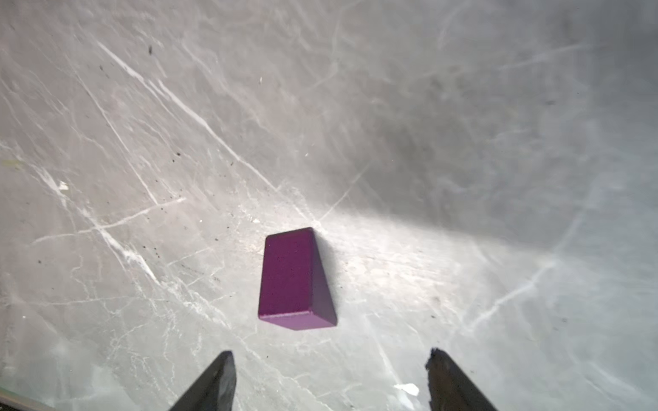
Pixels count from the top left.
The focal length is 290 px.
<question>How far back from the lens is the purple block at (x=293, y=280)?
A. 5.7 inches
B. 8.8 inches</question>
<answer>A</answer>
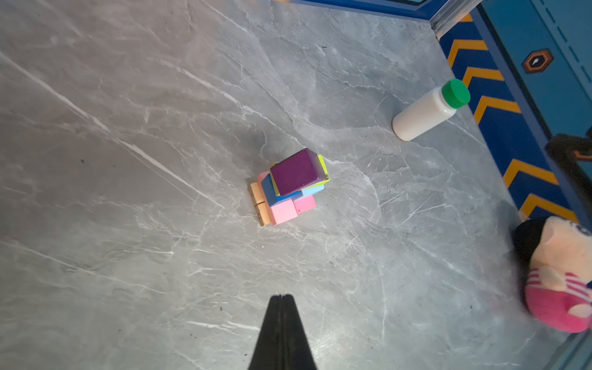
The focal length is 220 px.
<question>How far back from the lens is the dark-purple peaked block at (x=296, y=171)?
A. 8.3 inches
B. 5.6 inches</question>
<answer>A</answer>
